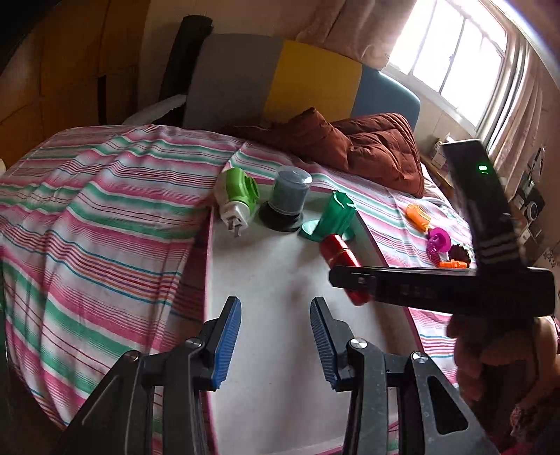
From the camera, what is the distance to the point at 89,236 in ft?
0.609

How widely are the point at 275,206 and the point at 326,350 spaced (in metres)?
0.187

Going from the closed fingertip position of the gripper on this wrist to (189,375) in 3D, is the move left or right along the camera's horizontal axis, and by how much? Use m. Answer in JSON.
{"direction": "left", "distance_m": 0.029}

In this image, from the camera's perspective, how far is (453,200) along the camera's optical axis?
90.1 centimetres

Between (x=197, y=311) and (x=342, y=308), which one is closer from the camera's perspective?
(x=197, y=311)

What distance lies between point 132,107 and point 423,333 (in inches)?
63.65

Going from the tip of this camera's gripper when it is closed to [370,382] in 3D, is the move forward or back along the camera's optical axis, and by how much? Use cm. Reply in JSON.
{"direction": "back", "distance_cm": 7.5}

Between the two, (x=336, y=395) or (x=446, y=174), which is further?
(x=446, y=174)

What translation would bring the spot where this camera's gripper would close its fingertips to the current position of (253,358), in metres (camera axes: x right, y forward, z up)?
(-0.017, 0.022, -0.055)

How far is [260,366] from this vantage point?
0.488 ft

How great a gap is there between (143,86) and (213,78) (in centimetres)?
61.2

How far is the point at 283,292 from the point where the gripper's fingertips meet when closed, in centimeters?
7.2

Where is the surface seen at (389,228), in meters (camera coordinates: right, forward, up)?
(0.205, 0.350, 0.030)

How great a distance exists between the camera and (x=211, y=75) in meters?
0.714

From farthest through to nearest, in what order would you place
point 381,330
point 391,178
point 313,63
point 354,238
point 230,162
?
point 313,63
point 391,178
point 230,162
point 354,238
point 381,330

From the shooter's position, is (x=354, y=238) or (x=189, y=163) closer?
(x=354, y=238)

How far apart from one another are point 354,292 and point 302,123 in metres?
0.351

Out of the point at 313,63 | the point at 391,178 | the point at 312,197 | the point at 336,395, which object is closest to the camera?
the point at 336,395

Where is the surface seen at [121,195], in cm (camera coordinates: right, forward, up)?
(-21.9, 24.3, 7.1)

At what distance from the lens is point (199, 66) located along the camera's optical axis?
26.97 inches

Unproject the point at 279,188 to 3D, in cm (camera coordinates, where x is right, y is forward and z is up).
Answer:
(0.5, 23.2, 6.2)

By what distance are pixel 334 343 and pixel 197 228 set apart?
195 mm

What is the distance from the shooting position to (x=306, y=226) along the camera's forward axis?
267 millimetres

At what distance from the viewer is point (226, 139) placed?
40.7 cm

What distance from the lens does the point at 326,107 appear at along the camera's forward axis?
0.797 metres

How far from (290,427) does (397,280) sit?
0.131 meters

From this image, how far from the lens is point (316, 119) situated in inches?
14.67
